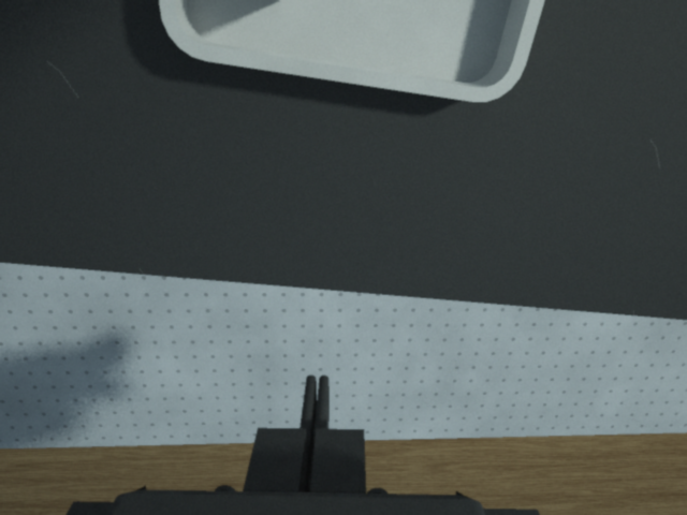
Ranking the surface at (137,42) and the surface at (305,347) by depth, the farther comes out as the surface at (305,347).
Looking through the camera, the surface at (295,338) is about 28.8 cm away.
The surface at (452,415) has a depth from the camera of 32.4 cm.
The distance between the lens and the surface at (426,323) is 28.9 cm.
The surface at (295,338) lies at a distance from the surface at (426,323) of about 8.1 cm.
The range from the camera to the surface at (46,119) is 22.3 cm.
